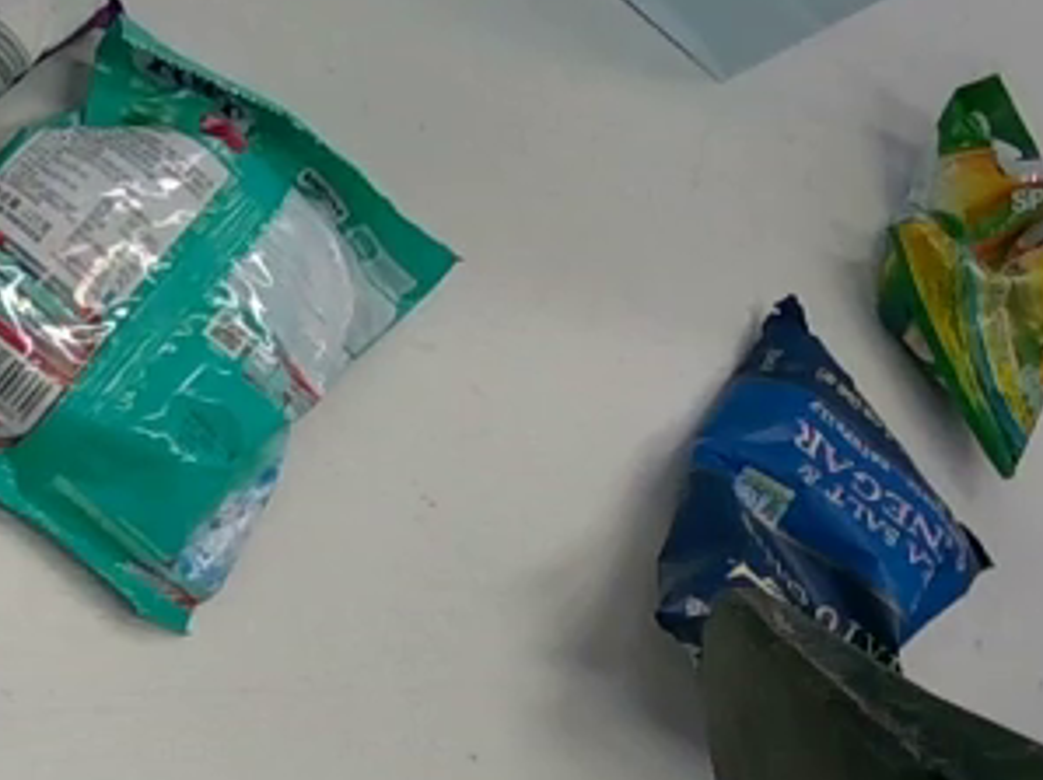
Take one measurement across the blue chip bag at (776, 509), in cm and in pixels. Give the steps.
True span ~ 10.4 cm
Opposite edges: (701, 438), (909, 635)
Span in pixels = sqrt((909 - 701)**2 + (635 - 438)**2) = 286 px
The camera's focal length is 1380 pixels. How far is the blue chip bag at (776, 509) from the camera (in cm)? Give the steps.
Depth = focal length * true span / span in pixels = 1380 * 10.4 / 286 = 50.2 cm
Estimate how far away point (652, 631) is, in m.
0.516
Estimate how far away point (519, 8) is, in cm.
53.3
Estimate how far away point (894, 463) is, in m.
0.536
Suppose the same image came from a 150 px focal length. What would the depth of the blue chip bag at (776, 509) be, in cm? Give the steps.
Depth = focal length * true span / span in pixels = 150 * 10.4 / 286 = 5.5 cm
